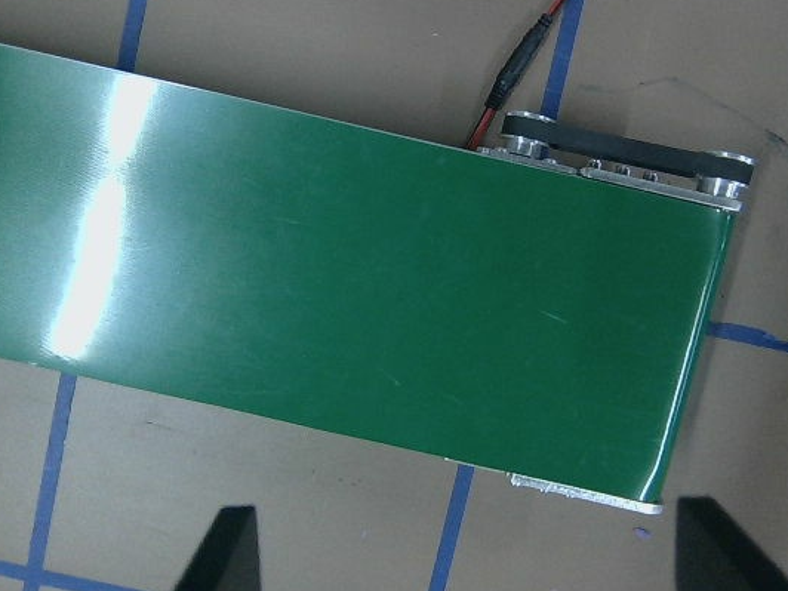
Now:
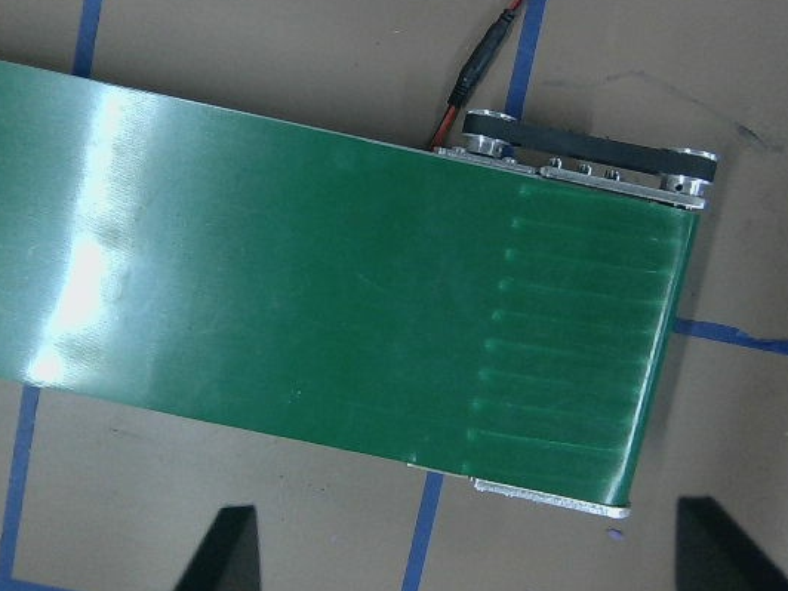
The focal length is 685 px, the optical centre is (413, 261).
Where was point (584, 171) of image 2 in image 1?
[623, 172]
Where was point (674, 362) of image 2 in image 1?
[702, 363]
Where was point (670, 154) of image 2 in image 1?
[707, 157]
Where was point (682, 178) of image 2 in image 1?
[718, 181]
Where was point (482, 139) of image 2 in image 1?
[521, 140]
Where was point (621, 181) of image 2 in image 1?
[659, 183]
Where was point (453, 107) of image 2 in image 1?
[491, 109]
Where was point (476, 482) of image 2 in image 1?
[512, 476]
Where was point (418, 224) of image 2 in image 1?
[459, 222]
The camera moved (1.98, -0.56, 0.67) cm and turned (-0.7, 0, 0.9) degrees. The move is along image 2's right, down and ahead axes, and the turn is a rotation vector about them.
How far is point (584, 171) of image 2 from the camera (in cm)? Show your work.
Same point in image 1: (623, 172)
Lens distortion: small
With the camera's turn undone = (623, 172) rotated by (0.7, 0, -0.9) degrees = (622, 160)
Parallax in x = 622 - 584 = 38 px
Pixels from centre = 622 - 413 = 209 px
Depth = (focal length * move right - pixels from centre * move ahead) / parallax = (685 * 1.98 - 209 * 0.67) / 38 = (1356.3 - 140.03) / 38 = 1216.27 / 38 = 32.0 cm
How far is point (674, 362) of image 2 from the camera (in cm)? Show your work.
Same point in image 1: (702, 363)
Lens distortion: small
With the camera's turn undone = (702, 363) rotated by (0.7, 0, -0.9) degrees = (703, 350)
Parallax in x = 703 - 674 = 29 px
Pixels from centre = 703 - 413 = 290 px
Depth = (focal length * move right - pixels from centre * move ahead) / parallax = (685 * 1.98 - 290 * 0.67) / 29 = (1356.3 - 194.3) / 29 = 1162 / 29 = 40.1 cm
